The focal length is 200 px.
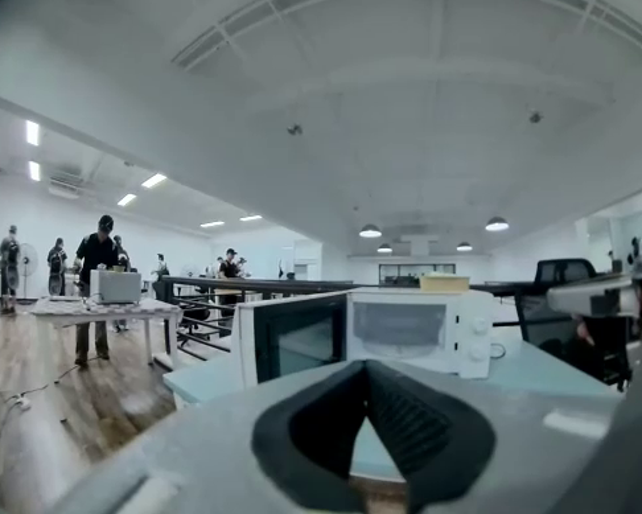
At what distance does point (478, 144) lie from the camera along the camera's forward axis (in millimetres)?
2672

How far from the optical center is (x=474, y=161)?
10.082 ft

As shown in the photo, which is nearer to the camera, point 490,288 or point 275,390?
point 275,390

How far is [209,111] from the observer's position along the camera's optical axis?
2.348 meters

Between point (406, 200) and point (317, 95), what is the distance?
11.177ft

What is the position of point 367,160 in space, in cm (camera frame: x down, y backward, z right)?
(-199.9, -379.8, 91.2)

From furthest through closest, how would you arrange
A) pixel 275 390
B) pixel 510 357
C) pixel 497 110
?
pixel 497 110 > pixel 510 357 > pixel 275 390

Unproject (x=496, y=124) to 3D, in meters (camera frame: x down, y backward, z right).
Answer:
(-2.250, -2.149, 2.757)

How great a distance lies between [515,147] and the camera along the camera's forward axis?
2.319m

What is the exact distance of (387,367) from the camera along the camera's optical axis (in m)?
0.090

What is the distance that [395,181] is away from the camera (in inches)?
168.36

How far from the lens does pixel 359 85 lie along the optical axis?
2.289 m

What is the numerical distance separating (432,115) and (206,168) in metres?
3.518

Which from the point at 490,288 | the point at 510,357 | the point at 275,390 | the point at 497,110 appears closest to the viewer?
the point at 275,390

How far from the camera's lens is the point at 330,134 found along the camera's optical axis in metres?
3.279

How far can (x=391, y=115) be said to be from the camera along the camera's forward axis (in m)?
2.697

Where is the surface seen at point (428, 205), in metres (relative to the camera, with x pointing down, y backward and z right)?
(-1.442, -4.843, 2.892)

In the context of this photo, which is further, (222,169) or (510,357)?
(222,169)

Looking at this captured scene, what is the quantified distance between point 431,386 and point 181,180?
323.0cm

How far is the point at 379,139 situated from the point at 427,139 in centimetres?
87.5

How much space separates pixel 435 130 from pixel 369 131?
1.158 meters

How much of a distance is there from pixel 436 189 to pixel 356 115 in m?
2.735

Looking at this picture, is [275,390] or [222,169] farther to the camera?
[222,169]
